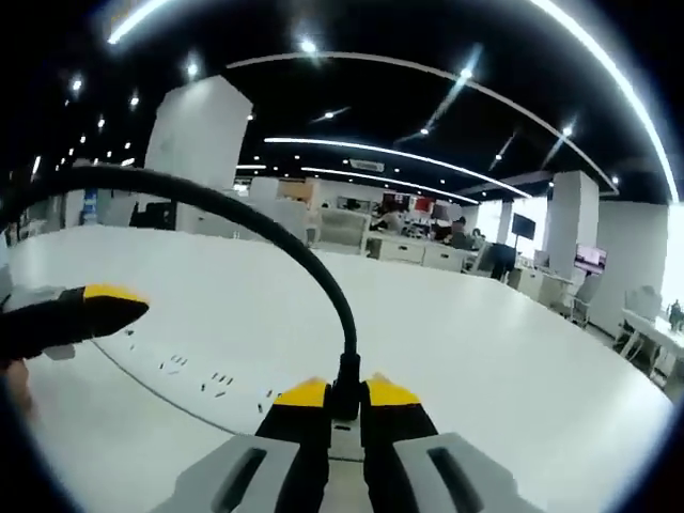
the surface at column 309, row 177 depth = 497.4 cm
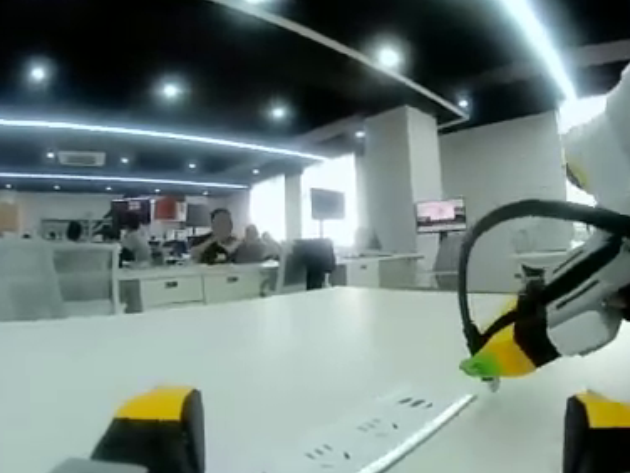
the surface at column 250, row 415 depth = 23.2 cm
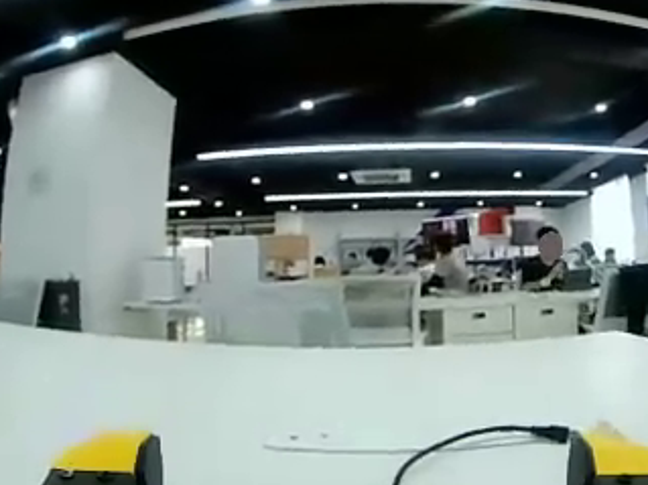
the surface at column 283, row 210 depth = 552.1 cm
